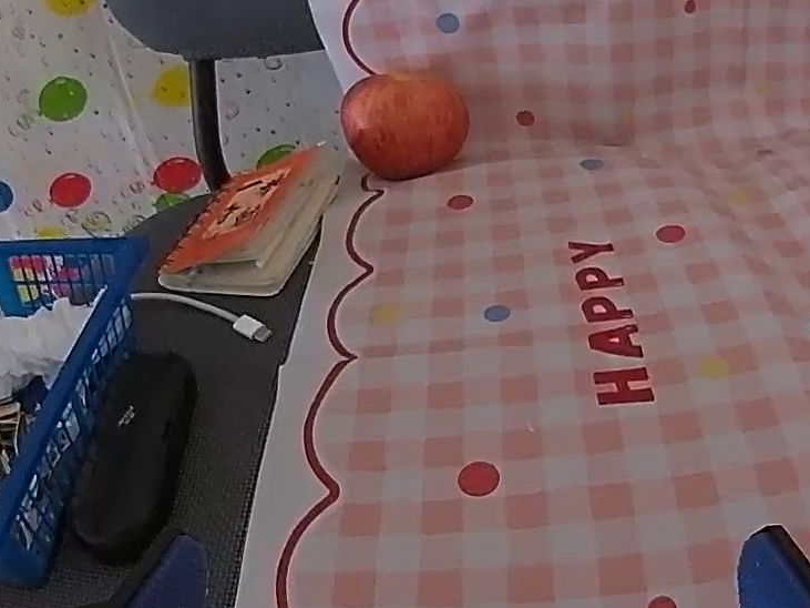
Prompt: Jaw opening for the red apple @ (x=403, y=124)? No need to be exact. Answer in a sentence.
Response: The red apple @ (x=403, y=124) has a width of 79 mm.

Prompt: Which is closer: the small book @ (x=255, y=230), the red apple @ (x=403, y=124)? Answer in a sentence.
Response: Of the small book @ (x=255, y=230) and the red apple @ (x=403, y=124), the shallower in depth is the small book.

